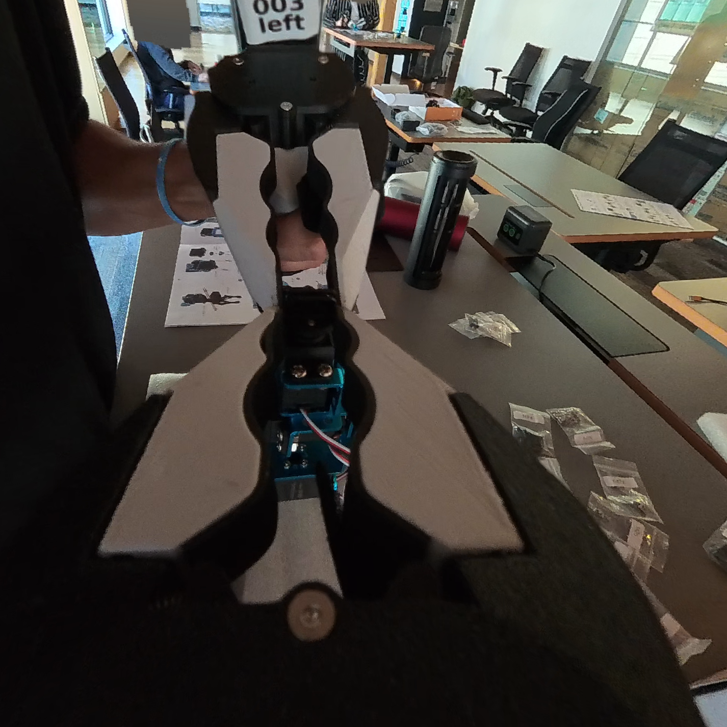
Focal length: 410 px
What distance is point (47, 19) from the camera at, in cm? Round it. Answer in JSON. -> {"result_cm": 22}
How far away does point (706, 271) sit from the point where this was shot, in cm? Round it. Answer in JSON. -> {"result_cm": 339}
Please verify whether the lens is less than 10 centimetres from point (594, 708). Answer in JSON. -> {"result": true}
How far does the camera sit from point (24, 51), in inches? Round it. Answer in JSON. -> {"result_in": 8}
